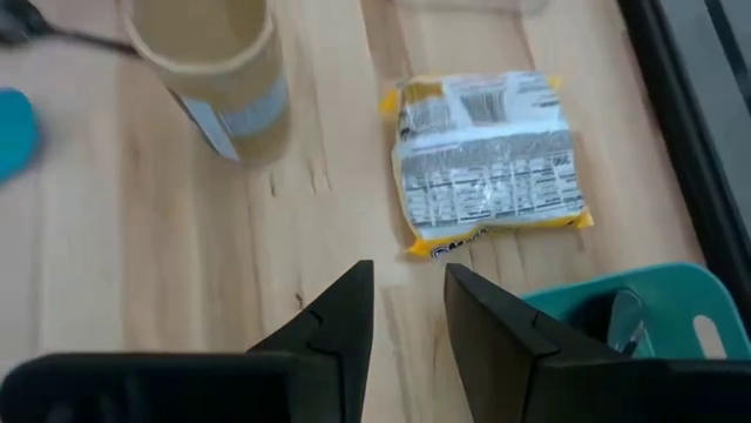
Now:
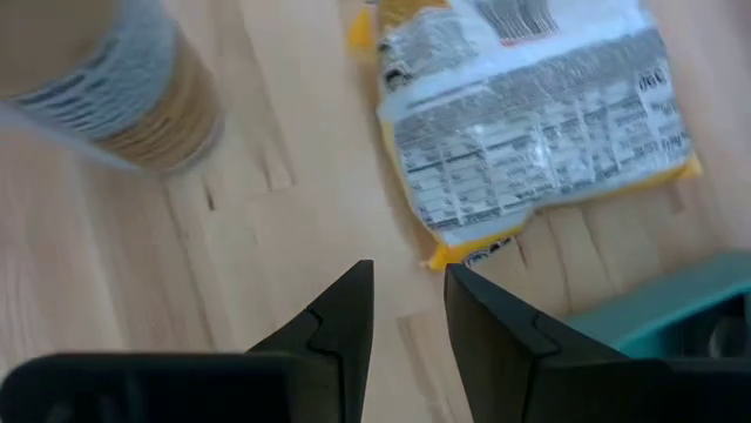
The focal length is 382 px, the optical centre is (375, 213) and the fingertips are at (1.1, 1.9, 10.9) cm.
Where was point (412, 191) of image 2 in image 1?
[406, 202]
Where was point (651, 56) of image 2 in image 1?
[562, 147]
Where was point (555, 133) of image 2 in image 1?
[497, 181]
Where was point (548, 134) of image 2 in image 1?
[492, 181]
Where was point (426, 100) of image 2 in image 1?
[422, 148]
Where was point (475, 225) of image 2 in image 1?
[441, 227]
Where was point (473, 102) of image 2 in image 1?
[450, 154]
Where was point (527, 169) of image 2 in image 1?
[477, 199]
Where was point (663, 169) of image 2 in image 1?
[562, 216]
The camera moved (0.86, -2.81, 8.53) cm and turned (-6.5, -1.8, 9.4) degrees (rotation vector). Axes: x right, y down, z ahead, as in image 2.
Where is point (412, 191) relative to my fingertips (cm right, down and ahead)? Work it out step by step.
Same point in image 1: (406, 202)
Lens distortion: small
With the camera's turn undone = (406, 202) rotated by (6.5, 1.8, -9.4) degrees = (413, 152)
Disparity in y = 152 − 191 = -39 px
Pixels from centre = 152 − 213 = -61 px
Depth = (focal length × move down − pixels from centre × move ahead) ÷ disparity = (382 × (-2.81) − (-61) × 8.53) ÷ (-39) = (-1073.42 − (-520.33)) ÷ (-39) = -553.09 ÷ (-39) = 14.2 cm
Right of the camera = (x − centre x) × depth ÷ focal length = (412 − 375) × 14.2 ÷ 382 = 1.4 cm
Down from the camera = (y − centre y) × depth ÷ focal length = (191 − 213) × 14.2 ÷ 382 = -0.8 cm
From the fingertips = (right, down, depth) − fingertips = (1.4, -0.8, 14.2) − (1.1, 1.9, 10.9) = (0.3, -2.7, 3.3) cm
Between the fingers? no
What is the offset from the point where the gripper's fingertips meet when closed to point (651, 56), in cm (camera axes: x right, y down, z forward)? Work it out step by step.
Same point in image 1: (562, 147)
Lens distortion: small
With the camera's turn undone = (562, 147) rotated by (6.5, 1.8, -9.4) degrees = (566, 67)
Disparity in x = 566 − 651 = -85 px
Pixels from centre = 566 − 375 = 191 px
Depth = (focal length × move right − pixels from centre × move ahead) ÷ disparity = (382 × 0.86 − 191 × 8.53) ÷ (-85) = (328.52 − 1629.23) ÷ (-85) = -1300.71 ÷ (-85) = 15.3 cm
Right of the camera ≈ 11.2 cm
Down from the camera ≈ -6.4 cm
From the fingertips = (right, down, depth) − fingertips = (11.2, -6.4, 15.3) − (1.1, 1.9, 10.9) = (10.1, -8.3, 4.4) cm
Between the fingers? no
